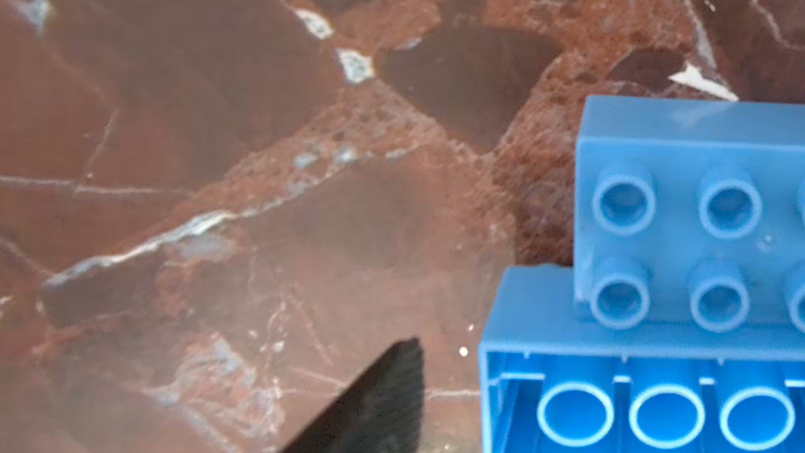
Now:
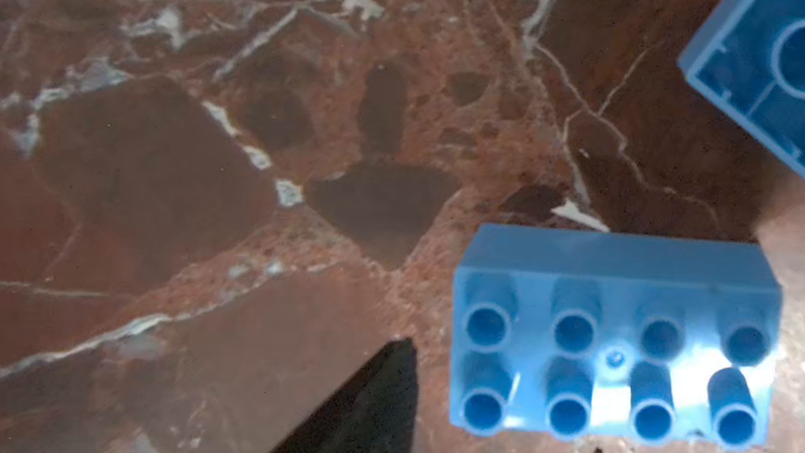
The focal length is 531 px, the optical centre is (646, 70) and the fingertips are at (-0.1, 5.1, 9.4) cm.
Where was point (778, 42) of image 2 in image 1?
out of view
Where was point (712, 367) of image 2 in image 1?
out of view
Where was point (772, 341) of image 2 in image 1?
out of view
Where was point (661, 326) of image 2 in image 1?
out of view
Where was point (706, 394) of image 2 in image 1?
out of view
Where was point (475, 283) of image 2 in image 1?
[607, 155]
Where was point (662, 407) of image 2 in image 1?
out of view
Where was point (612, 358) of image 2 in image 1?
[765, 239]
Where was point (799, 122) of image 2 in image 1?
out of view
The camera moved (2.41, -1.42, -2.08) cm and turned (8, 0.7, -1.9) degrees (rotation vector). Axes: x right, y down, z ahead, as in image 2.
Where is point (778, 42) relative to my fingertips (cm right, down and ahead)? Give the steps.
In image 1: out of view, so can't triangulate
Estimated depth: about 9.3 cm
Right of the camera = (x - centre x) * depth / focal length = (778 - 646) * 9.3 / 531 = 2.3 cm
Down from the camera = (y - centre y) * depth / focal length = (42 - 70) * 9.3 / 531 = -0.5 cm
From the fingertips = (right, down, depth) - fingertips = (2.3, -0.5, 9.3) - (-0.1, 5.1, 9.4) = (2.4, -5.6, -0.1) cm
Between the fingers? no
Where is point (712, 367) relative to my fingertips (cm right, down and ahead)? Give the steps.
In image 1: out of view, so can't triangulate
Estimated depth: about 10.4 cm
Right of the camera: about 1.3 cm
Down from the camera: about 5.4 cm
From the fingertips = (right, down, depth) - fingertips = (1.3, 5.4, 10.4) - (-0.1, 5.1, 9.4) = (1.4, 0.3, 1.0) cm
Between the fingers? maybe
